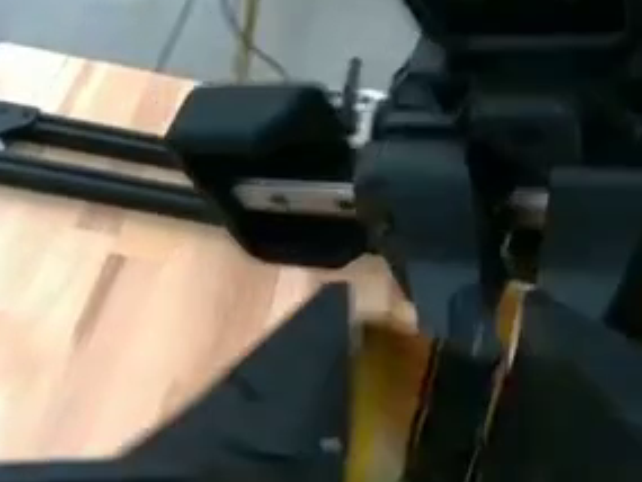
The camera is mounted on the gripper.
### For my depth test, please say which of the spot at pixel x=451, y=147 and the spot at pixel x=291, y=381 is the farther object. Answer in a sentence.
The spot at pixel x=451, y=147 lies farther out.

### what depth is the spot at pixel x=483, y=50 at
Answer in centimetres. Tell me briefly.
Maybe 16.2cm.

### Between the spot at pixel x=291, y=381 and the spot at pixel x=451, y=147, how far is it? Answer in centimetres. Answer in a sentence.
I'd say 9.8cm.

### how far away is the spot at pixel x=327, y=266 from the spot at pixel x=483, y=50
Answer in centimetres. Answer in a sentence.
My estimate is 8.4cm.

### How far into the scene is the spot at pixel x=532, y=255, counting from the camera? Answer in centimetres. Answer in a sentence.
Its depth is about 17.3cm.

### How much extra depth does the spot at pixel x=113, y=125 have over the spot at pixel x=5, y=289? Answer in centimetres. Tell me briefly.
By about 12.2cm.

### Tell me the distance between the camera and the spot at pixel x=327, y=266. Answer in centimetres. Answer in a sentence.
The depth is 21.9cm.

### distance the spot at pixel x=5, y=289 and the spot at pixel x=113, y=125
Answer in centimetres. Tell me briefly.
Somewhere around 18.9cm.

